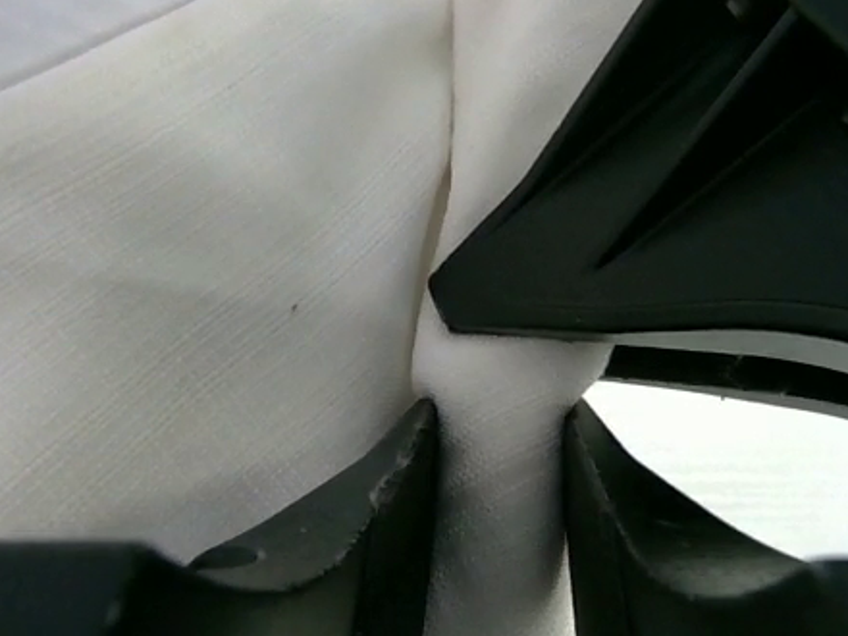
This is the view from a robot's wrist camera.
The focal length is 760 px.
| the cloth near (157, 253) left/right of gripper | left |
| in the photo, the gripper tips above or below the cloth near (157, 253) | below |
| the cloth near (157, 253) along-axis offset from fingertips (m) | 0.005 |
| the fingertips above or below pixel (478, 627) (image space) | above |
